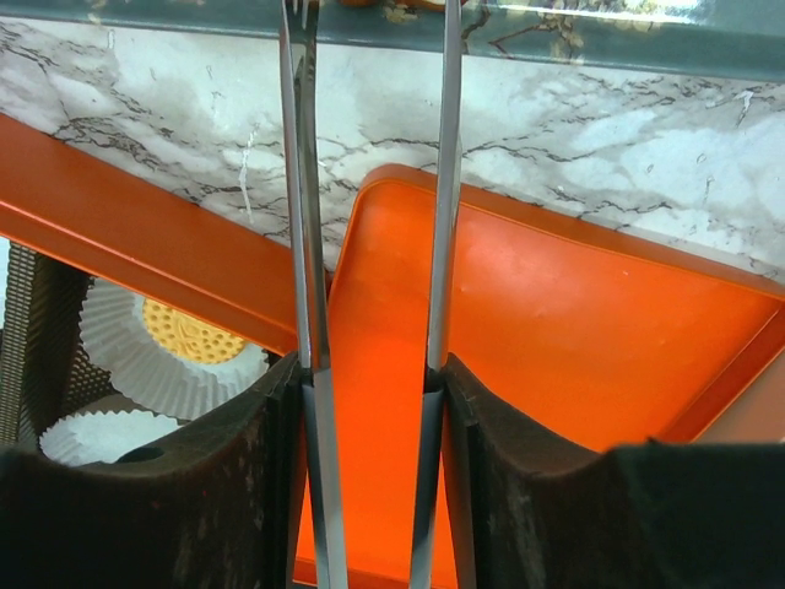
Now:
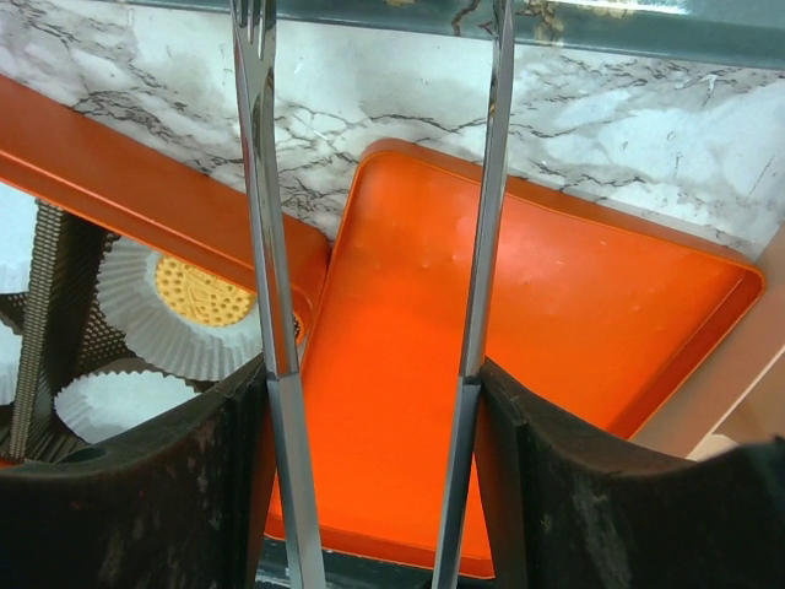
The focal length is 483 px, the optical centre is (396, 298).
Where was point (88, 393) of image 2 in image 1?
[77, 430]
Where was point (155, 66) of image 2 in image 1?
[139, 91]
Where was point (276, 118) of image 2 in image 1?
[269, 144]
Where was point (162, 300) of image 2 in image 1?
[151, 335]
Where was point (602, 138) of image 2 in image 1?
[625, 161]
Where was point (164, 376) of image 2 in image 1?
[155, 415]
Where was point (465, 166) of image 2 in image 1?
[474, 192]
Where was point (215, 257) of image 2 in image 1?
[201, 297]
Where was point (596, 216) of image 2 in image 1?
[618, 245]
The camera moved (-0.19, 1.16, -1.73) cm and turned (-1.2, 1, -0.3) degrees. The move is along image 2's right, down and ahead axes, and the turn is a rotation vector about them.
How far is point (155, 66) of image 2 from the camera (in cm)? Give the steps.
Match in image 1: (139, 91)
Lens distortion: small
With the camera's turn undone = (139, 91) rotated by (1.2, -1, 0.3) degrees = (127, 75)
Shift in x = 127 - 155 = -28 px
Pixels from centre = 127 - 396 = -269 px
Depth = (focal length * move right - pixels from centre * move ahead) / shift = (483 * (-0.19) - (-269) * (-1.73)) / (-28) = (-91.77 - 465.37) / (-28) = -557.14 / (-28) = 19.9 cm
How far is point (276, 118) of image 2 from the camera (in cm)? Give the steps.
Match in image 1: (269, 144)
Lens distortion: small
With the camera's turn undone = (269, 144) rotated by (1.2, -1, 0.3) degrees = (260, 131)
Shift in x = 260 - 276 = -16 px
Pixels from centre = 260 - 396 = -136 px
Depth = (focal length * move right - pixels from centre * move ahead) / shift = (483 * (-0.19) - (-136) * (-1.73)) / (-16) = (-91.77 - 235.28) / (-16) = -327.05 / (-16) = 20.4 cm
